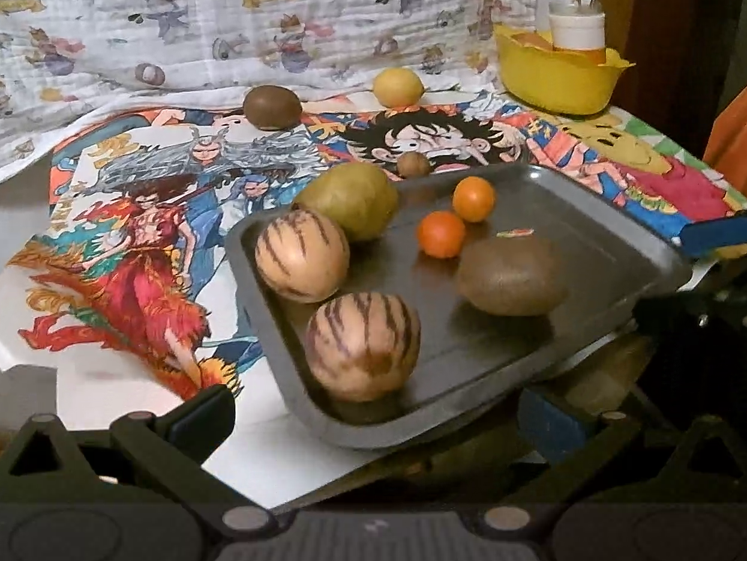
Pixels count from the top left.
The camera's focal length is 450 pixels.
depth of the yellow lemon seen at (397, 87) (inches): 20
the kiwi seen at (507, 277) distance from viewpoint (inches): 9
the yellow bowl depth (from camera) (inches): 21
